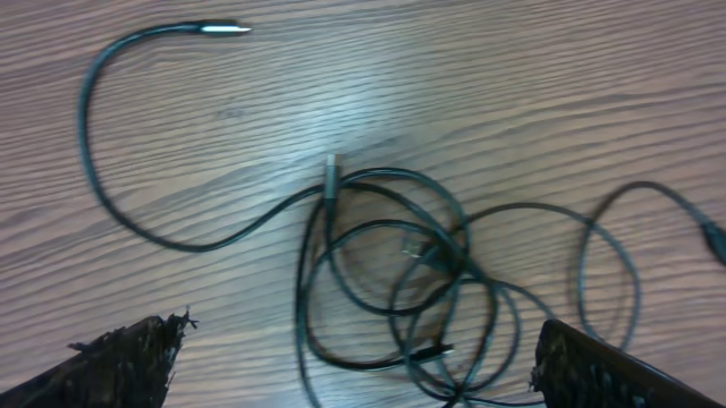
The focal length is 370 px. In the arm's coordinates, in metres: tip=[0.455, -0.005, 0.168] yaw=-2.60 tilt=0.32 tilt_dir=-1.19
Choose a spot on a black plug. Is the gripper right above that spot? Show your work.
Black plug: at (715, 234)
Going straight down, the gripper lands at: (348, 229)
Error right in the image ≈ 0.276 m
Error up in the image ≈ -0.006 m
Image right, in the arm's axes = (cos(yaw), sin(yaw)) = (cos(-2.60), sin(-2.60)) = (-0.857, -0.516)
Image up, in the arm's axes = (-sin(yaw), cos(yaw)) = (0.516, -0.857)
Move = error right × image right + error up × image up = 0.276 × (-0.857, -0.516) + (-0.006) × (0.516, -0.857) = (-0.240, -0.137) m
Target = tip + move = (0.455, -0.005) + (-0.240, -0.137) = (0.215, -0.142) m
Distance to move = √((-0.240)² + (-0.137)²) = 0.276 m
Lined up (within 0.02 m)? 0.276 ≥ 0.02, so no
